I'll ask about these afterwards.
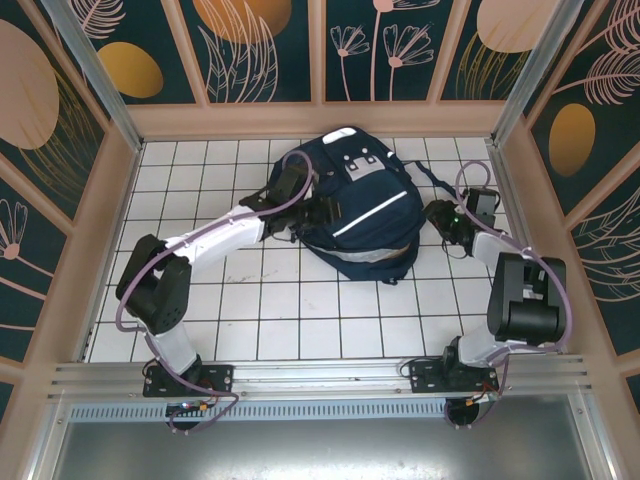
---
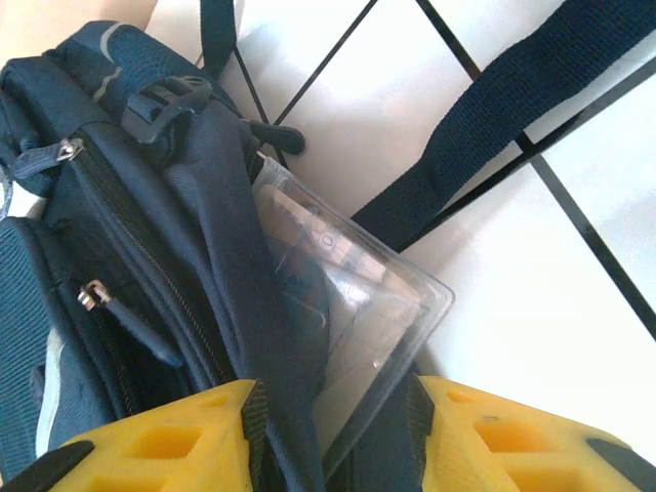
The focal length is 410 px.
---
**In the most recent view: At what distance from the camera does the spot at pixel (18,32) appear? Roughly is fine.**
350 millimetres

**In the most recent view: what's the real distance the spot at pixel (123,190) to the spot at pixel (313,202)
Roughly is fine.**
63 millimetres

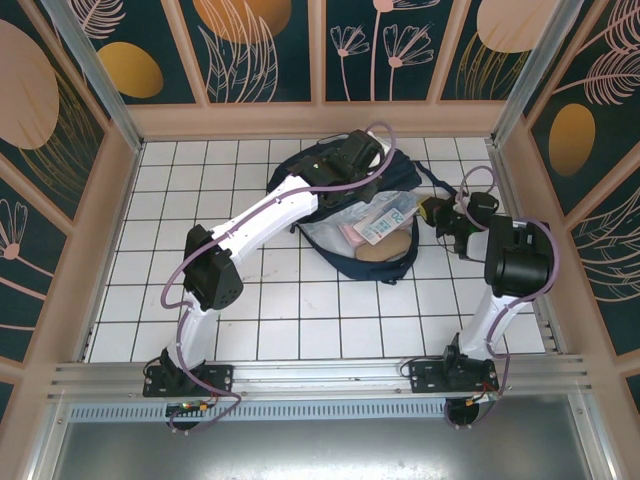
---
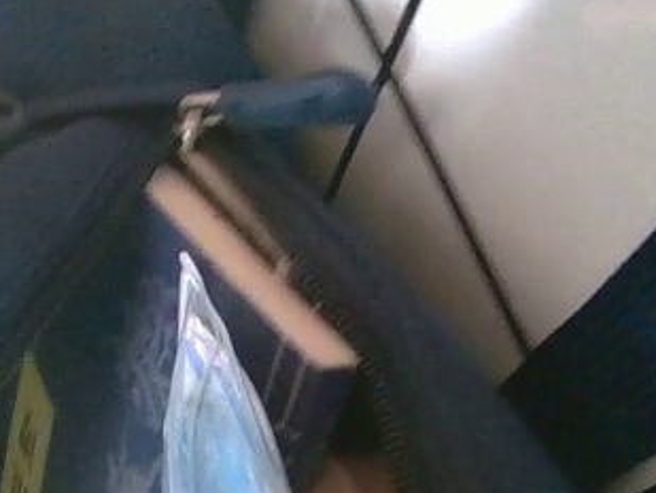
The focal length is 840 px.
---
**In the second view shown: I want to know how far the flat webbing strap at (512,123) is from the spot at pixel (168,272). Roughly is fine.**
113 millimetres

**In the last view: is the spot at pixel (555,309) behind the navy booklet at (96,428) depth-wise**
no

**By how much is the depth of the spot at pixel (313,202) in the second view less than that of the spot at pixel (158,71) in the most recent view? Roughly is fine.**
54 millimetres

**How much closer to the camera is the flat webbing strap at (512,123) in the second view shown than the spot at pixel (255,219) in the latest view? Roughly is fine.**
38 millimetres

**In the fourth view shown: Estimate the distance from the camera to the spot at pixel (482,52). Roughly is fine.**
151 millimetres

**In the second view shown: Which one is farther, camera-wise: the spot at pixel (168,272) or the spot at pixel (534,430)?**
the spot at pixel (168,272)

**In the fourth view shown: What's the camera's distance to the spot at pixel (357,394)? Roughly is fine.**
137 millimetres

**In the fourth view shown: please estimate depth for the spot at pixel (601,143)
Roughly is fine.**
127 millimetres

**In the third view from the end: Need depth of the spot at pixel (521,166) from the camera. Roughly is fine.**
134 millimetres

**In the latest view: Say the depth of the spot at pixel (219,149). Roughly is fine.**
179 millimetres

